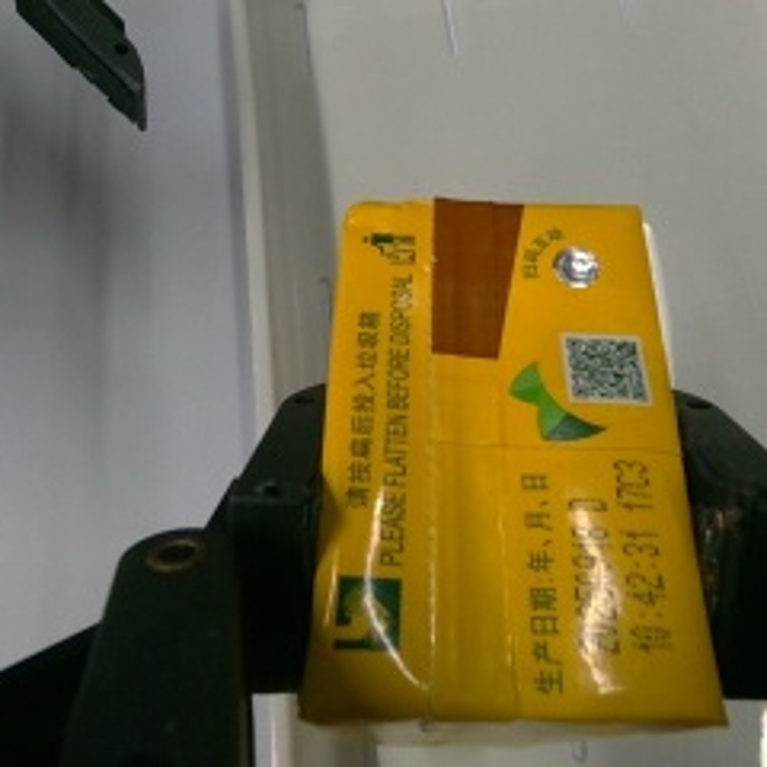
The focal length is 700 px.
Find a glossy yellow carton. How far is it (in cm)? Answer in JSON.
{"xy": [506, 608], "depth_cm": 7.2}
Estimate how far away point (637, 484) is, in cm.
7.7
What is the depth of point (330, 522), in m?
0.076
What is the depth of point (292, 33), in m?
0.250
